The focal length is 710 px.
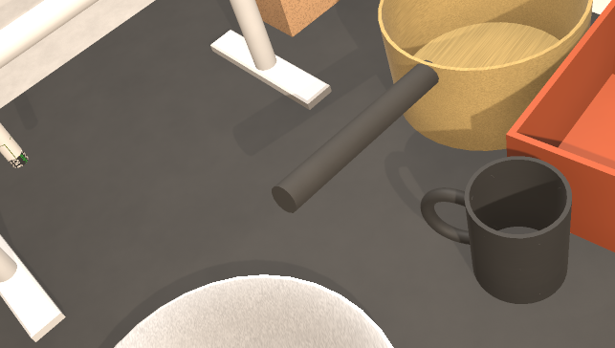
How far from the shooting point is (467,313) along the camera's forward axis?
1.680 feet

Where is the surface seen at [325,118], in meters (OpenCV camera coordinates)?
(0.017, -0.053, 0.672)

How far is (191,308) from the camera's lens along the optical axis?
54.9 cm

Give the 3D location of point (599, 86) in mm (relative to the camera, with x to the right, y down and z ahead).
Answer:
(247, -74, 603)

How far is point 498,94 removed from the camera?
1.795ft

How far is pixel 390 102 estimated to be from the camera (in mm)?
518

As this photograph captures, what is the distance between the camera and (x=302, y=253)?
0.58 metres

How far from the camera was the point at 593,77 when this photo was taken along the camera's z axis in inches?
22.93

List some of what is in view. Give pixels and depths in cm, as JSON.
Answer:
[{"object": "mug", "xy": [512, 209], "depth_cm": 52.7}, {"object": "battery", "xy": [3, 141], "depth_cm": 55.9}, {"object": "pot", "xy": [462, 29], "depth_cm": 69.9}]

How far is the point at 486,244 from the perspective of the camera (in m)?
0.47

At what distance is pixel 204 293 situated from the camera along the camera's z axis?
552 mm
